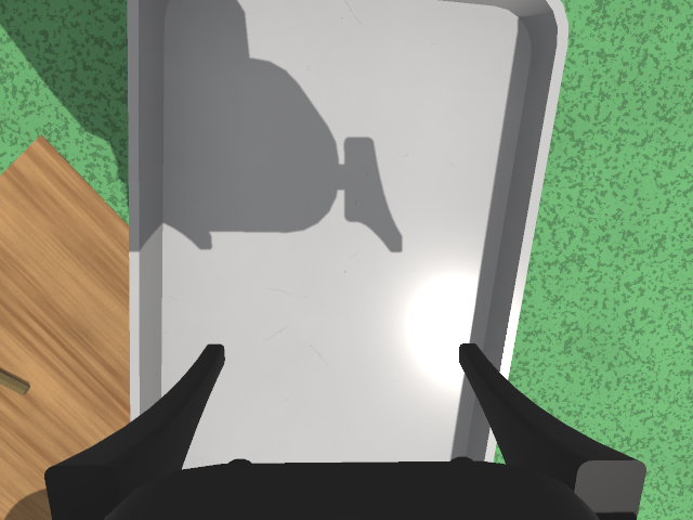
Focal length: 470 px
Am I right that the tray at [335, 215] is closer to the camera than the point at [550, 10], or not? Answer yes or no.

no

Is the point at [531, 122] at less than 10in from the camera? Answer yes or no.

yes

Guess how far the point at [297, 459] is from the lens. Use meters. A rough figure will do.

0.23m

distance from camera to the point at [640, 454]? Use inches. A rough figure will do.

9in

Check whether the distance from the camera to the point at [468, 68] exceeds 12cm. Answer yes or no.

yes

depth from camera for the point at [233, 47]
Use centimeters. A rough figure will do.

19cm

